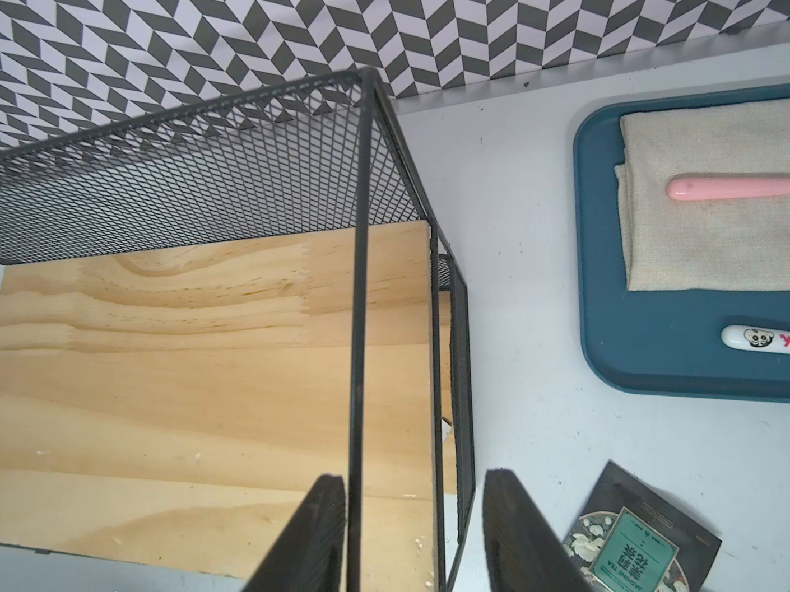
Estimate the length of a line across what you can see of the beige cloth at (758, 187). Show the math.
Actual span ≈ 15.1 cm
Edges: (756, 103), (762, 289)
Apparent span = √((762 − 756)² + (289 − 103)²) = 186 px
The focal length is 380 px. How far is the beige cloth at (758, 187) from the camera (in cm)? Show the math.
Distance from the camera = focal length × actual span / apparent span = 380 × 15.1 / 186 = 30.8 cm
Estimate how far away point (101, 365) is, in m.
0.222
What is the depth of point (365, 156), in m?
0.104
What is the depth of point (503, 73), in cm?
38.0
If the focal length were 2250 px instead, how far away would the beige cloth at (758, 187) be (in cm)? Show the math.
Distance from the camera = focal length × actual span / apparent span = 2250 × 15.1 / 186 = 182.7 cm
